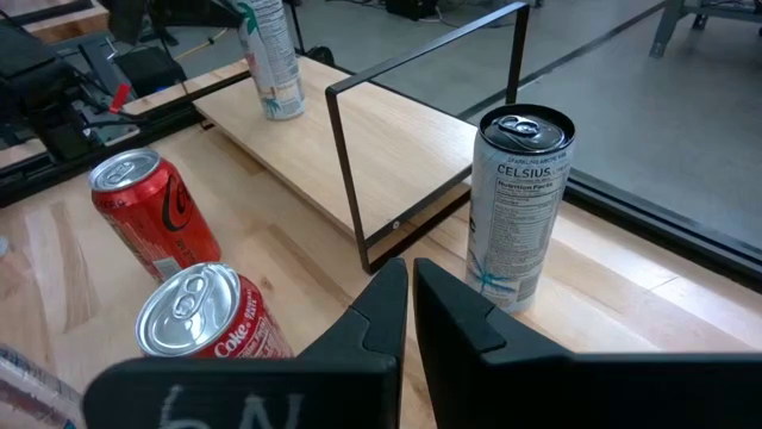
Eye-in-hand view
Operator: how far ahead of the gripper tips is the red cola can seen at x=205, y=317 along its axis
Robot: approx. 65 mm
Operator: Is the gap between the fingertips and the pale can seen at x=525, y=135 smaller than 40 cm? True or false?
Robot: true
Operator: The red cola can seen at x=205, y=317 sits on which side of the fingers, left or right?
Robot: left
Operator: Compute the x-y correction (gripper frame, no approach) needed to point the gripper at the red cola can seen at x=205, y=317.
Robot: left: 97 mm, down: 61 mm
